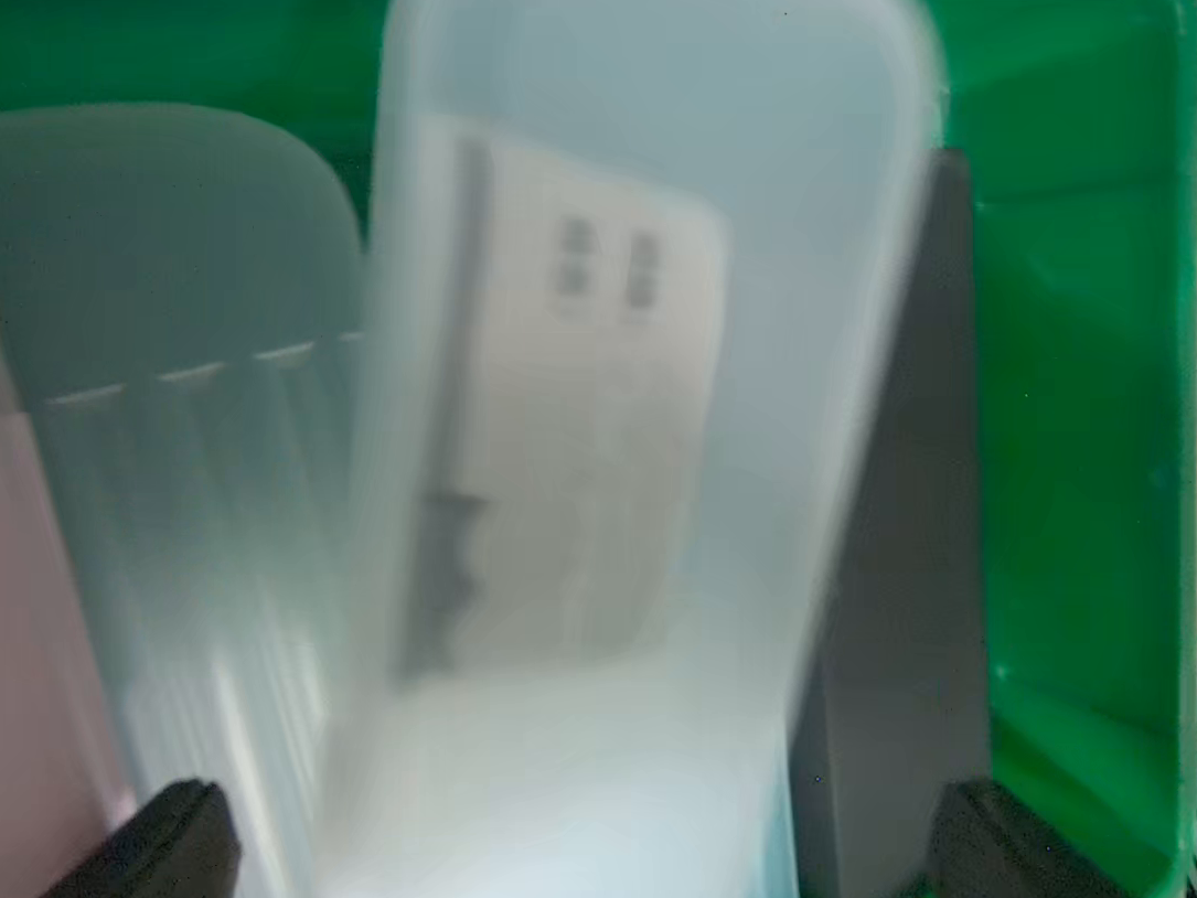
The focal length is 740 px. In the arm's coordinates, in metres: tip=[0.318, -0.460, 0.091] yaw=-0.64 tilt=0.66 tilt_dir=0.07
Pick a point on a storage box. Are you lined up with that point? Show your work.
Storage box: at (1072, 414)
Where the gripper would land if lowered vertically: (420, 634)
Offset right in the image ~ 0.208 m
Offset up in the image ~ 0.035 m
Image right, in the arm's axes = (cos(yaw), sin(yaw)) = (cos(-0.64), sin(-0.64)) = (0.802, -0.597)
Image up, in the arm's axes = (-sin(yaw), cos(yaw)) = (0.597, 0.802)
Move = offset right * image right + offset up * image up = 0.208 * (0.802, -0.597) + 0.035 * (0.597, 0.802) = (0.188, -0.096) m
Target = tip + move = (0.318, -0.460) + (0.188, -0.096) = (0.506, -0.556) m
Distance to move = sqrt(0.188**2 + (-0.096)**2) = 0.211 m
Lined up (within 0.02 m)? 0.211 >= 0.02, so no
